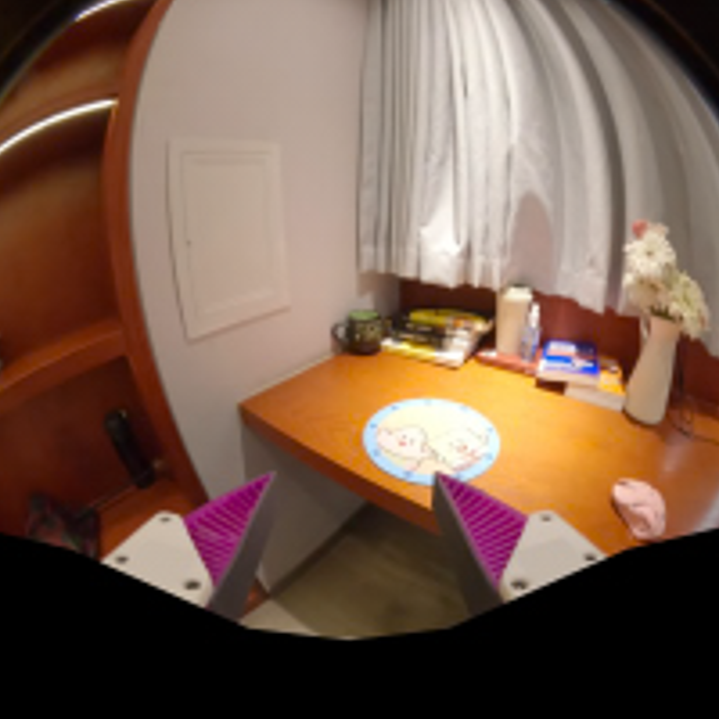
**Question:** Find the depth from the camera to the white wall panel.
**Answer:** roughly 495 mm

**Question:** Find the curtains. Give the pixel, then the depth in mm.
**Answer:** [523, 134], 458 mm

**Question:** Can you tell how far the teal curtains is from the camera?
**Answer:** teal curtains not found

